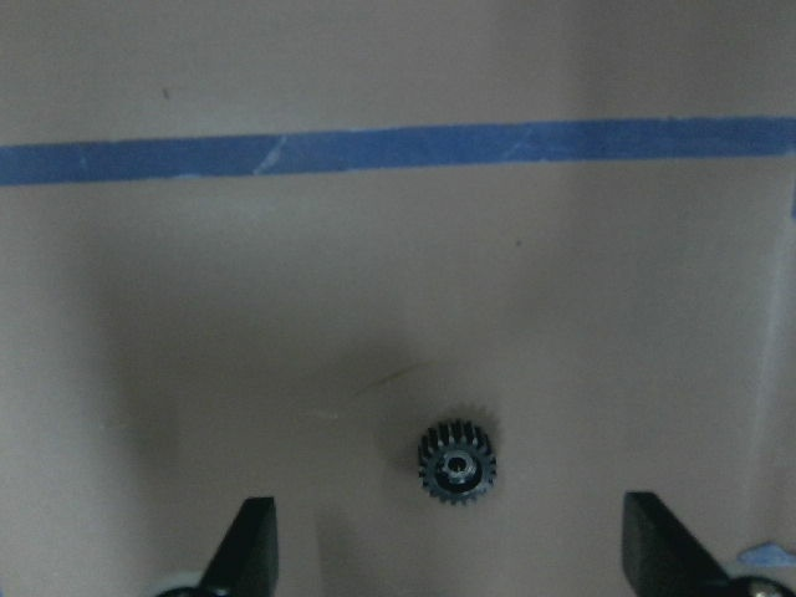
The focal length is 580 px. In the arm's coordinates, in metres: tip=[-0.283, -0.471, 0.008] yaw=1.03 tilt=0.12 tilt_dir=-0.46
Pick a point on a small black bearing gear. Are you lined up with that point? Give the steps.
Small black bearing gear: pixel (457, 459)
Spot straight below the gripper: (445, 502)
Gap right in the picture ~ 0.004 m
Gap up in the picture ~ 0.011 m
Picture right, in the arm's axes = (cos(yaw), sin(yaw)) = (cos(1.03), sin(1.03)) = (0.515, 0.857)
Picture up, in the arm's axes = (-sin(yaw), cos(yaw)) = (-0.857, 0.515)
Move = gap right * picture right + gap up * picture up = 0.004 * (0.515, 0.857) + 0.011 * (-0.857, 0.515) = (-0.007, 0.009) m
New position = tip + move = (-0.283, -0.471) + (-0.007, 0.009) = (-0.290, -0.462) m
Length of the move = sqrt((-0.007)**2 + 0.009**2) = 0.011 m
Lined up (within 0.02 m)? 0.011 < 0.02, so yes
